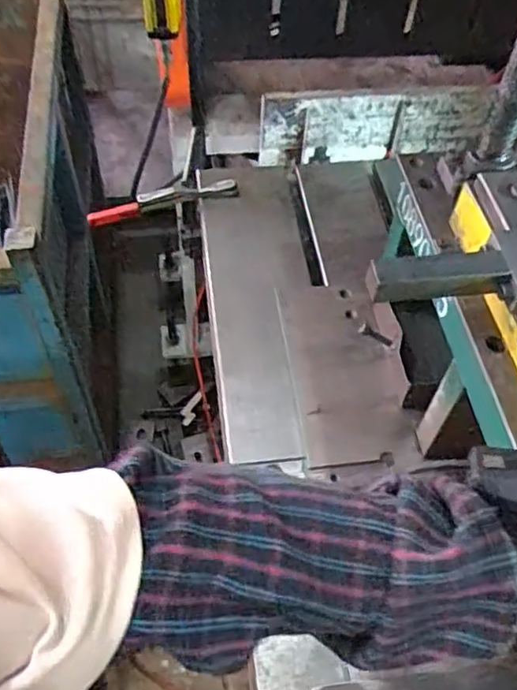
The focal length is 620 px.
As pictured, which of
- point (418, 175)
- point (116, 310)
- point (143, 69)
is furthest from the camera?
point (116, 310)

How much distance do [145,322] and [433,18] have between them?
1.169m

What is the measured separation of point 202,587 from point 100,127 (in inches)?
89.38

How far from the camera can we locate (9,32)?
1407 mm

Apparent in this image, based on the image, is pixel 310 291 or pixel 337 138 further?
pixel 337 138

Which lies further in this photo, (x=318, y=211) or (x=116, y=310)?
(x=116, y=310)

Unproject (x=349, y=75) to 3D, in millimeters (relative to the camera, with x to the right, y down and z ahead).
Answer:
(197, -582, 1339)

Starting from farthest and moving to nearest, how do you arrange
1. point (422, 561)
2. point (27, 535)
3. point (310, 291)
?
1. point (310, 291)
2. point (422, 561)
3. point (27, 535)

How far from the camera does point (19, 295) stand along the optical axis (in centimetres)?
107.6

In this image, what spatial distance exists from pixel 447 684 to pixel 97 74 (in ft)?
5.474

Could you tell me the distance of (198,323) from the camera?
182.5 cm

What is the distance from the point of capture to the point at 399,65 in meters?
1.307

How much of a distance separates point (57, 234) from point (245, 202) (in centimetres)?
100.2

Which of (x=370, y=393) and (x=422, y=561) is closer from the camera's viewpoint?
(x=422, y=561)

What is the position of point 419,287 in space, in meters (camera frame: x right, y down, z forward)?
(0.147, -0.053, 0.566)

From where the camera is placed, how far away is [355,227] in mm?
1056

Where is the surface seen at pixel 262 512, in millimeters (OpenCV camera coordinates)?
(2, 82, 302)

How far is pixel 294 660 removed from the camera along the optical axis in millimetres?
653

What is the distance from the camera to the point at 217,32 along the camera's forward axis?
120.7 centimetres

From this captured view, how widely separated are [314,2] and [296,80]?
19.0 centimetres

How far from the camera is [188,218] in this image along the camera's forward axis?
108.6 centimetres

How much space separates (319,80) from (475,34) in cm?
32.3

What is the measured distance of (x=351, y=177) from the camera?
3.764 ft
